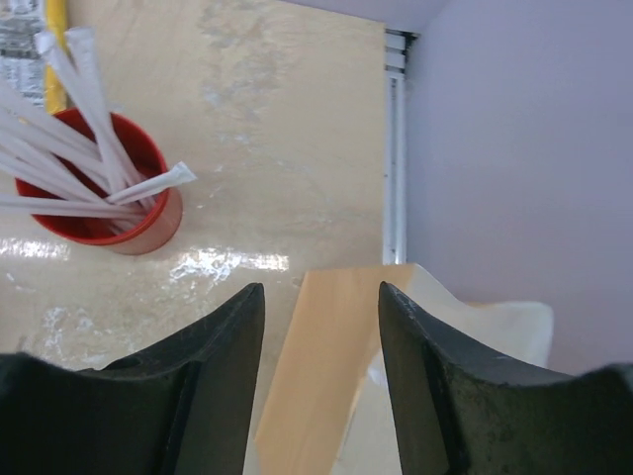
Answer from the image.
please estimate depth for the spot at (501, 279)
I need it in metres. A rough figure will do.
About 0.39 metres.
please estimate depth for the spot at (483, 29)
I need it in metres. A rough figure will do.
About 0.44 metres.
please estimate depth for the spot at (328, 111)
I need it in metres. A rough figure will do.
About 0.52 metres.
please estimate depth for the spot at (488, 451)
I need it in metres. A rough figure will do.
About 0.06 metres.
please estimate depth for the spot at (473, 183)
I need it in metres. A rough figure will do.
About 0.44 metres.
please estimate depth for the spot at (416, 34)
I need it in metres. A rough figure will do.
About 0.58 metres.
